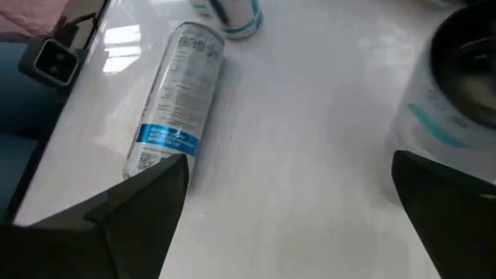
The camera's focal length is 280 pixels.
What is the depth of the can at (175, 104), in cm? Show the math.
Physical span ≈ 5.2 cm
Edges: (148, 96), (206, 114)
Span in the image = sqrt((206 - 148)^2 + (114 - 96)^2) = 61 px
Depth = focal length * physical span / span in the image = 280 * 5.2 / 61 = 23.9 cm
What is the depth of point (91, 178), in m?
0.299
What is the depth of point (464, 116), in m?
0.087
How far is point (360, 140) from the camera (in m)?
0.247
